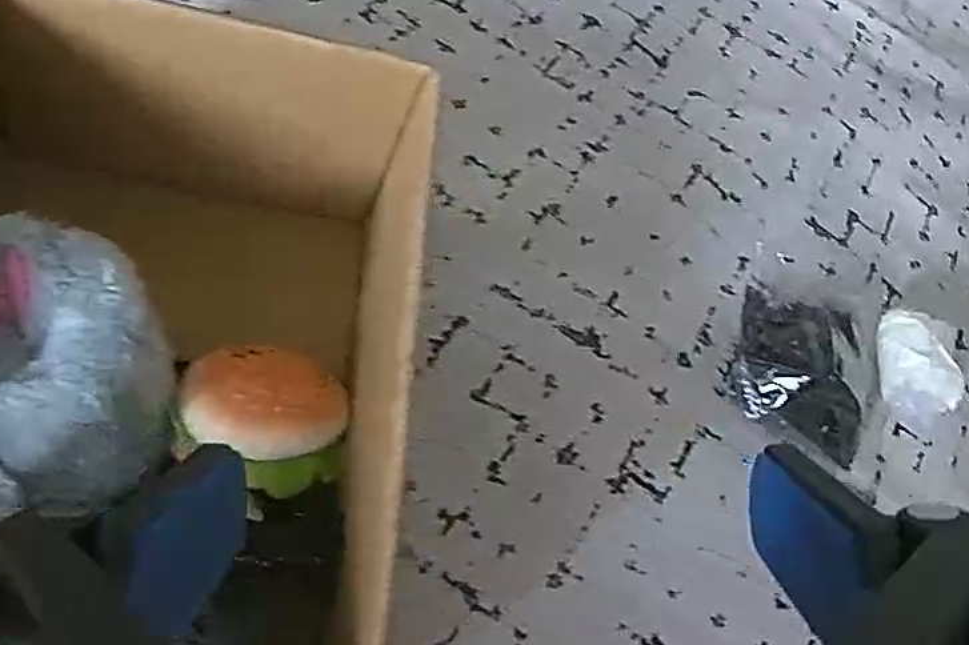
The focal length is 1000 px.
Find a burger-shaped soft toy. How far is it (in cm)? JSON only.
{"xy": [263, 403], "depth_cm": 28.0}
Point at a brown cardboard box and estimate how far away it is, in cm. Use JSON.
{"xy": [256, 168], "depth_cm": 33.5}
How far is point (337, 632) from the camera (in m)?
0.256
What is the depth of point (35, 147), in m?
0.324
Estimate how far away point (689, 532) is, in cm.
34.3
